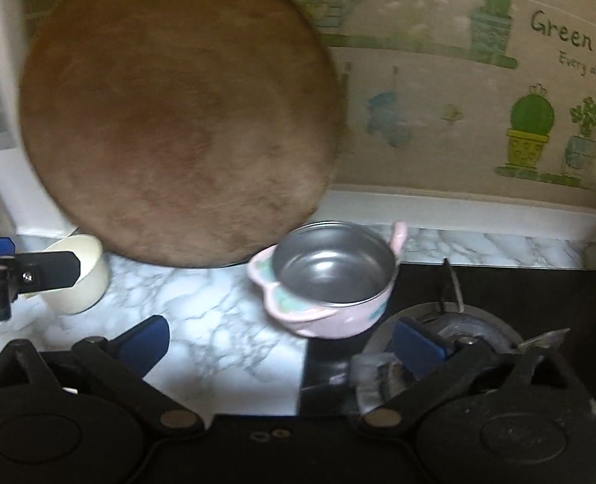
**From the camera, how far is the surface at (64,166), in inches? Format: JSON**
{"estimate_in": 13.7}

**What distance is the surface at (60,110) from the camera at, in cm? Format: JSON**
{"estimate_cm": 30.0}

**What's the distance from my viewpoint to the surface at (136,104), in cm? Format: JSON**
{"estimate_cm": 30.5}

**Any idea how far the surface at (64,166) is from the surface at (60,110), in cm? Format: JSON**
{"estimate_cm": 7.5}

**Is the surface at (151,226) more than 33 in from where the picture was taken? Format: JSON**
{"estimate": false}

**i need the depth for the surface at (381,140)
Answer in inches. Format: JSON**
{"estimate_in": 18.0}

